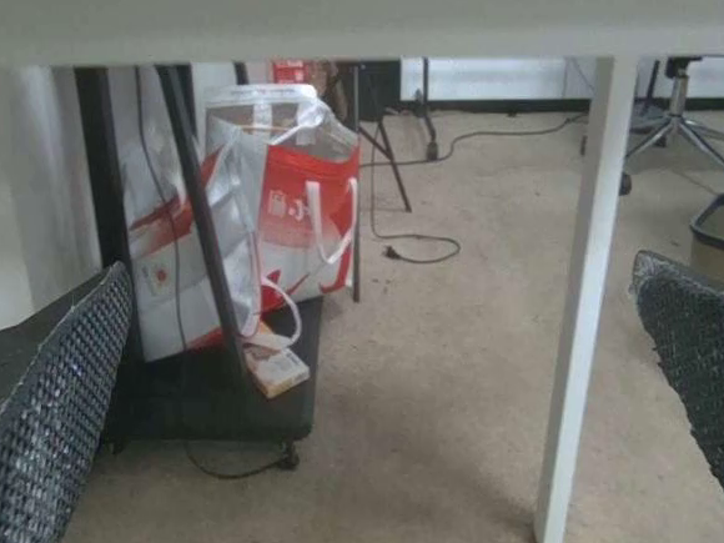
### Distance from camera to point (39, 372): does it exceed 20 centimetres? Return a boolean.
False

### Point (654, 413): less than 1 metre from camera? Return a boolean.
False

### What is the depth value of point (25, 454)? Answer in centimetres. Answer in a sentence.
Point (25, 454) lies at roughly 8 centimetres from the camera.

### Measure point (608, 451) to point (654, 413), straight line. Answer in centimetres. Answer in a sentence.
Point (608, 451) and point (654, 413) sit about 17 centimetres from each other.

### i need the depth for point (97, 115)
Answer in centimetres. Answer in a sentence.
The distance from the camera to point (97, 115) is 94 centimetres.

